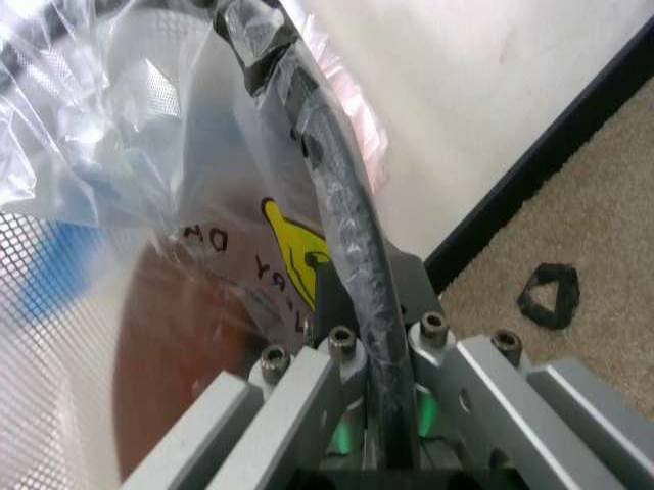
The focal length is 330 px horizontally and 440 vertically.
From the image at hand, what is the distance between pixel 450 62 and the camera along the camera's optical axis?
1.248ft

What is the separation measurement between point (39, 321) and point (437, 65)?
398mm

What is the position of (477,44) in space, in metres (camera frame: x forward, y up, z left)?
(0.377, 0.176, -0.177)

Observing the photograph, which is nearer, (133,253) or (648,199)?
(133,253)

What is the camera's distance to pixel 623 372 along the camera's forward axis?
0.296 metres

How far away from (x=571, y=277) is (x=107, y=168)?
0.437 metres

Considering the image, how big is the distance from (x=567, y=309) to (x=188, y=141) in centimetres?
39.3

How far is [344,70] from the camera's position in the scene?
30.9cm

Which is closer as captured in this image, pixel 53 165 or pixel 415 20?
pixel 53 165

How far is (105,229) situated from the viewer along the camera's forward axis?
17.8 cm

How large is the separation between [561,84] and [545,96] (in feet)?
0.071

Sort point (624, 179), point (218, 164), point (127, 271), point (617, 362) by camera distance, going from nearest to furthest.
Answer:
point (218, 164)
point (127, 271)
point (617, 362)
point (624, 179)

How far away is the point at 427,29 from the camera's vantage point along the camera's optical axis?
364 mm

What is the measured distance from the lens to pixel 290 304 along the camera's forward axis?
181mm

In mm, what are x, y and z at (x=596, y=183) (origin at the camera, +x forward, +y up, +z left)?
(394, 59, -328)

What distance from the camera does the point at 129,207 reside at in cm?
17.1

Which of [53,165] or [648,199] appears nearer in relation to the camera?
[53,165]

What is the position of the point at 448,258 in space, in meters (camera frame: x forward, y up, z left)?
(0.465, -0.011, -0.174)

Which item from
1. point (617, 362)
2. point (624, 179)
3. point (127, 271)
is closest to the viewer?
point (127, 271)

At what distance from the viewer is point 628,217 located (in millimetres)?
351

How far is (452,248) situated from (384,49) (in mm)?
222

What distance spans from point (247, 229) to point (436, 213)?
338mm

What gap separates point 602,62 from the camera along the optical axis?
0.404 meters
